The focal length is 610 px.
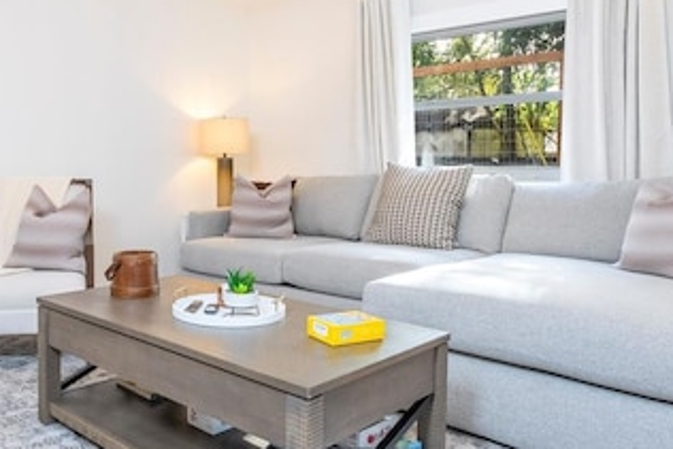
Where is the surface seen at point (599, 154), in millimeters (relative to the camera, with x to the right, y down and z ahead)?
(1274, -369, 3413)

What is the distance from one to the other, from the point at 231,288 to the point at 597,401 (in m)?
1.13

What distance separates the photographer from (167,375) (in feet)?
5.41

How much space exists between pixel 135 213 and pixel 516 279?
2539 mm

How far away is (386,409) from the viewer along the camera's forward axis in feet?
5.36

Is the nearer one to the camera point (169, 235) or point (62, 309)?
point (62, 309)

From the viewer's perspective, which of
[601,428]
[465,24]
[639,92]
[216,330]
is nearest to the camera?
[216,330]

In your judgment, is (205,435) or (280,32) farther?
(280,32)

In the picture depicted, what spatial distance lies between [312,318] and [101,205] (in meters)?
2.49

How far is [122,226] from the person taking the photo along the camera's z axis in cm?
388

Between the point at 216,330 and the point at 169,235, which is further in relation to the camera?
the point at 169,235

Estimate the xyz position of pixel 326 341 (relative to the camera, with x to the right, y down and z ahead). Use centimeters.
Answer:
(-4, 30, 165)

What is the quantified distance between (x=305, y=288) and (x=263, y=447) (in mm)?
1416

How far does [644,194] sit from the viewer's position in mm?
2766

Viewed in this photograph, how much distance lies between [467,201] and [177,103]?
6.90 feet

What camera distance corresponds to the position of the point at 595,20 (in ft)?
11.1

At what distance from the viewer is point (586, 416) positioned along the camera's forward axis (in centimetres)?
207

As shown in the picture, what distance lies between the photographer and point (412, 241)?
335 cm

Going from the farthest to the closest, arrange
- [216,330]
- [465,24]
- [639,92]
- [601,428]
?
1. [465,24]
2. [639,92]
3. [601,428]
4. [216,330]

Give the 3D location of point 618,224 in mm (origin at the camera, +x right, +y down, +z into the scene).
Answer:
(1174, -13, 2970)

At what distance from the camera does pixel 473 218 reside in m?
3.37

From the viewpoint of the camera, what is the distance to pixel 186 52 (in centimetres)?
425

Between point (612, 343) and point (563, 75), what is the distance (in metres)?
1.99
